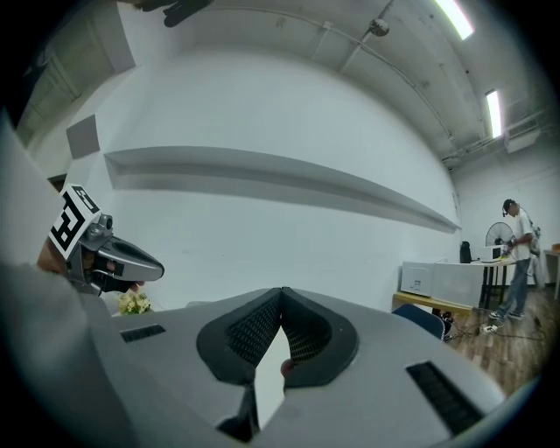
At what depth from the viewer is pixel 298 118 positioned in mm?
598

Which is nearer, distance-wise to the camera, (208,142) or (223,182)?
(208,142)

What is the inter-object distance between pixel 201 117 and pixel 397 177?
1.27m

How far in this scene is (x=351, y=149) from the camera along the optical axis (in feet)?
2.16

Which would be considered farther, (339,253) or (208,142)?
(339,253)

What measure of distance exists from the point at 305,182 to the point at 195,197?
1.907 ft

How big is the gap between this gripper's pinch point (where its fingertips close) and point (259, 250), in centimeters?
51.4

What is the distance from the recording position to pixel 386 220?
869mm

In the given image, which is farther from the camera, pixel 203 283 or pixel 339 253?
pixel 339 253

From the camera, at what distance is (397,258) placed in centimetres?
85.6

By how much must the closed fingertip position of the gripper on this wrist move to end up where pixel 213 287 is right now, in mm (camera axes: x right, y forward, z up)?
(-300, 422, -235)

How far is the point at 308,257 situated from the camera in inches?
26.08

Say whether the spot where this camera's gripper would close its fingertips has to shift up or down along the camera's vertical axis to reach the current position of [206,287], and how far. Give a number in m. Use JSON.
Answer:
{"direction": "down", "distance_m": 0.235}

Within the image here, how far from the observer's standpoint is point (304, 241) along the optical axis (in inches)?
26.37

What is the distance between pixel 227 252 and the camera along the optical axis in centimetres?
57.0

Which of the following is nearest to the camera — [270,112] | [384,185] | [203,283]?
[203,283]

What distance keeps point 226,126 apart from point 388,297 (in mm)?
1510

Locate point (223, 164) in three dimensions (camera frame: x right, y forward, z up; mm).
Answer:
(-291, 600, 296)

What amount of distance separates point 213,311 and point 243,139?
0.61m

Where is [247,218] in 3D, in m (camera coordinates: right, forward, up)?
(-0.163, 0.614, 0.027)

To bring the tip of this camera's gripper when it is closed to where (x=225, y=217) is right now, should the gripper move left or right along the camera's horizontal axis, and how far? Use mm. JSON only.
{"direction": "left", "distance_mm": 256}

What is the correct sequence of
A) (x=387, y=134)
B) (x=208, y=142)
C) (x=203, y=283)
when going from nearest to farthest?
1. (x=208, y=142)
2. (x=203, y=283)
3. (x=387, y=134)

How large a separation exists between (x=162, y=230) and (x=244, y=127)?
61.4 centimetres

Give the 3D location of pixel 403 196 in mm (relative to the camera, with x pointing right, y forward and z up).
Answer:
(907, 767, 205)

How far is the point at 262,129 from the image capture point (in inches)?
20.89

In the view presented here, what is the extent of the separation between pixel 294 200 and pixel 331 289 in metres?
0.53

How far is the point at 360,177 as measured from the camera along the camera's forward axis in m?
0.63
